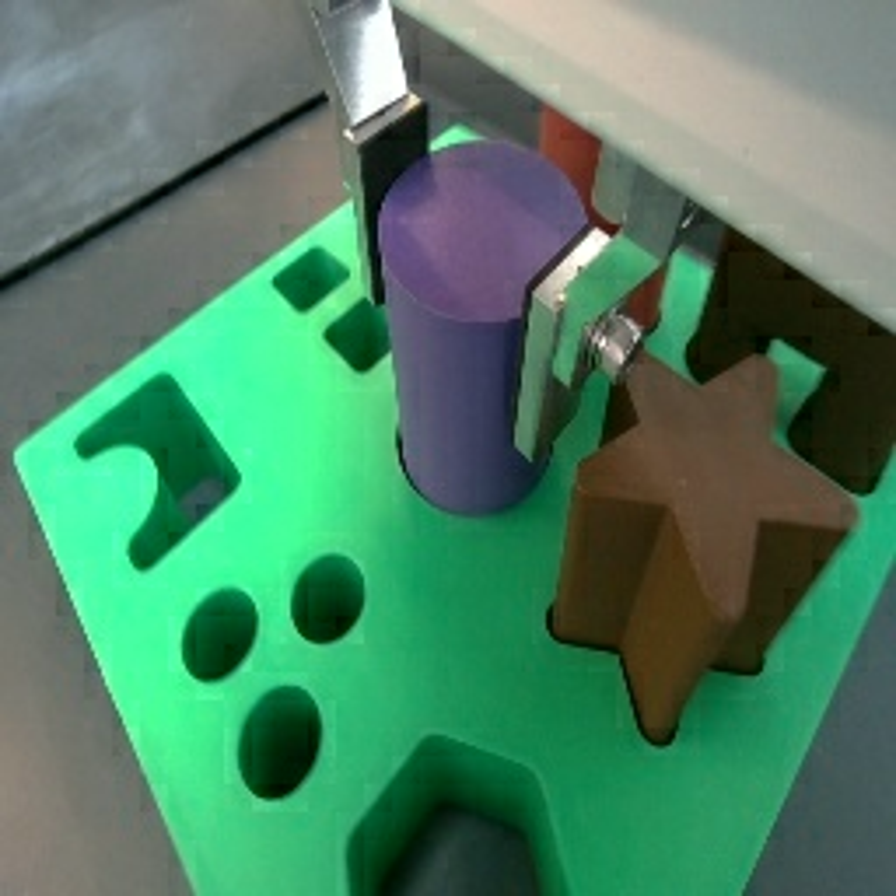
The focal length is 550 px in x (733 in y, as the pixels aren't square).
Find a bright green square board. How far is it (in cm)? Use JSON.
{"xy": [446, 684], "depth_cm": 14.4}
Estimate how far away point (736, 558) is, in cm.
10.1
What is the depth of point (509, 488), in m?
0.162
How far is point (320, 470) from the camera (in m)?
0.182
